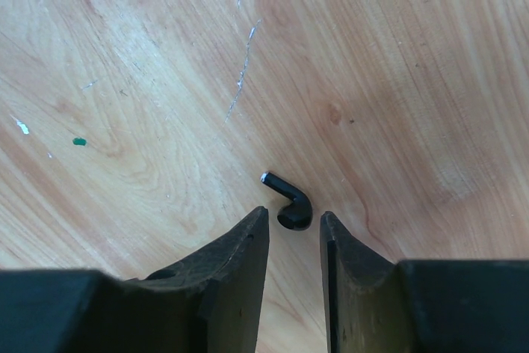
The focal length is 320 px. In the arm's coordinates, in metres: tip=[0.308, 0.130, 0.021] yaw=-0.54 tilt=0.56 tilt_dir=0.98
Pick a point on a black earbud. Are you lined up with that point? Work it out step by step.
Black earbud: at (294, 213)
Where the gripper would land: (293, 214)
Offset right in the image: about 0.001 m
Offset up in the image: about 0.001 m
Image right, in the arm's axes = (cos(yaw), sin(yaw)) = (cos(-0.54), sin(-0.54)) = (0.858, -0.514)
Image up, in the arm's axes = (-sin(yaw), cos(yaw)) = (0.514, 0.858)
Move = offset right * image right + offset up * image up = 0.001 * (0.858, -0.514) + 0.001 * (0.514, 0.858) = (0.001, 0.000) m
Target = tip + move = (0.308, 0.130) + (0.001, 0.000) = (0.309, 0.130) m
Length of the move = sqrt(0.001^2 + 0.000^2) = 0.001 m
Lined up (within 0.02 m)? 0.001 < 0.02, so yes
